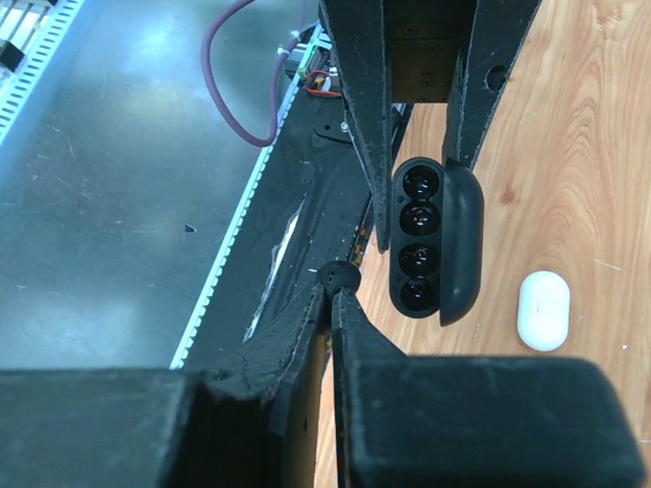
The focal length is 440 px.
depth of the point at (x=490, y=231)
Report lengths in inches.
~15.8 inches
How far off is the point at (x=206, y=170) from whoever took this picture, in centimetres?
~48.1 centimetres
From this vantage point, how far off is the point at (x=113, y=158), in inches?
~20.2 inches
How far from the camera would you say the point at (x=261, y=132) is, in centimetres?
~48.1 centimetres
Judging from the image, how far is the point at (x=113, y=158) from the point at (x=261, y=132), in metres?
~0.179 metres
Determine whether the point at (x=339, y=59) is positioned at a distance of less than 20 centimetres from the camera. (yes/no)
Yes
